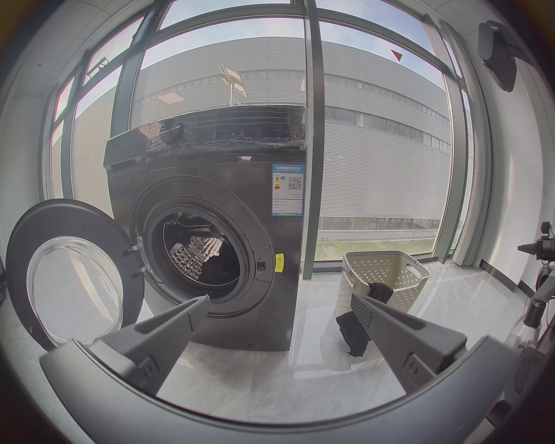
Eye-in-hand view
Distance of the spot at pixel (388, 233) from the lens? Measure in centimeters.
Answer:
around 105.8 cm
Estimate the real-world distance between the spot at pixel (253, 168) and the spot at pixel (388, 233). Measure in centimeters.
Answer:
around 124.1 cm
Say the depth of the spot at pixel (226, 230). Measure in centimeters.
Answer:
around 34.2 cm
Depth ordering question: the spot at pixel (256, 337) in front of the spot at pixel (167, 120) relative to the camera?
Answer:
no
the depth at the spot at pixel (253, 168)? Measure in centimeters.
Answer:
around 29.5 cm
